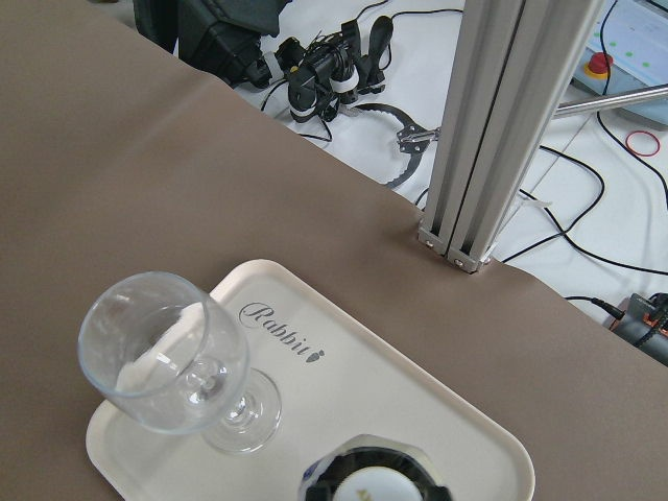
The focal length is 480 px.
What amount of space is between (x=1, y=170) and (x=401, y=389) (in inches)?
19.78

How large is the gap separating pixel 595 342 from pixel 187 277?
1.225 ft

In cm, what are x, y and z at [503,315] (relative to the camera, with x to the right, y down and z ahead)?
(14.9, 5.9, 42.8)

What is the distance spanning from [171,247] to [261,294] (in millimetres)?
110

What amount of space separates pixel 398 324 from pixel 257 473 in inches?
6.62

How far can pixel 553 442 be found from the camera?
37.7 centimetres

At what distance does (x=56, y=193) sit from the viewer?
52.6 centimetres

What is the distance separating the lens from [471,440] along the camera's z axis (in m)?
0.38

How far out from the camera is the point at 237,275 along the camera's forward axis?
1.498ft

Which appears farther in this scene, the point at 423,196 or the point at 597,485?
the point at 423,196

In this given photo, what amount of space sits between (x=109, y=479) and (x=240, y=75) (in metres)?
0.55

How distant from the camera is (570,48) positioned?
0.784 ft

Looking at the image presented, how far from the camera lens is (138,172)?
1.749 ft

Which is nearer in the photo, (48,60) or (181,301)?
(181,301)

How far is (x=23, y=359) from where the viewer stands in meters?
0.44

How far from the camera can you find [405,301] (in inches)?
17.32

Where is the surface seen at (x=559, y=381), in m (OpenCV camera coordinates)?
(0.185, 0.110, 0.398)

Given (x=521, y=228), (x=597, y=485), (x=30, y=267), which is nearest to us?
(x=597, y=485)

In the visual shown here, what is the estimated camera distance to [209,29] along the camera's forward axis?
64.2 cm

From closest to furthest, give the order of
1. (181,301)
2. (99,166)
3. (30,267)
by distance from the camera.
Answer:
(181,301) → (30,267) → (99,166)

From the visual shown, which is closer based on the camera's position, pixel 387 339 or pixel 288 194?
pixel 387 339

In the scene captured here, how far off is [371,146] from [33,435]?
0.49 meters

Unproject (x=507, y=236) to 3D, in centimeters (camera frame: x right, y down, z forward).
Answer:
(20.8, -1.5, 58.2)
